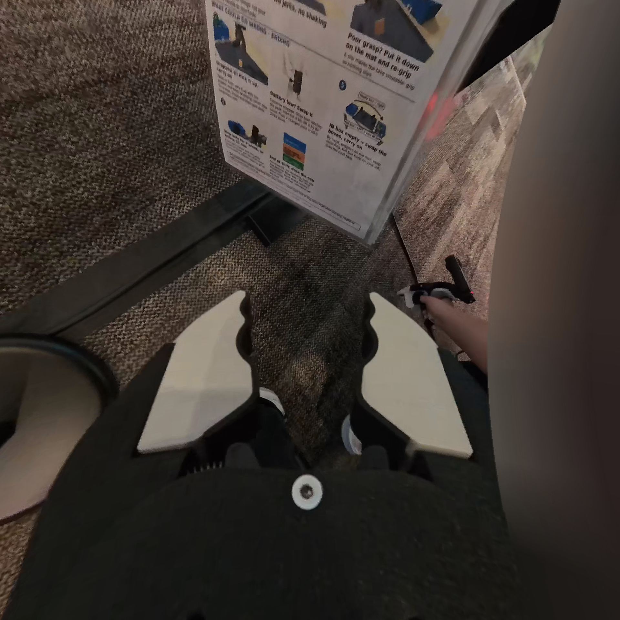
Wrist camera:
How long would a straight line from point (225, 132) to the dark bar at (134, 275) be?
28.7 cm
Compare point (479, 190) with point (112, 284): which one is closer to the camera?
point (112, 284)
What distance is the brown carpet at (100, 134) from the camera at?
45.5 cm
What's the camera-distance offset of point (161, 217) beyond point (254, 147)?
9.6 cm
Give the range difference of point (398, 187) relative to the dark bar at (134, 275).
-13.4 cm
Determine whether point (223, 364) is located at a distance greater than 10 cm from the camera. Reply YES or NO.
NO
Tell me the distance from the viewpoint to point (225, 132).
40.9 cm
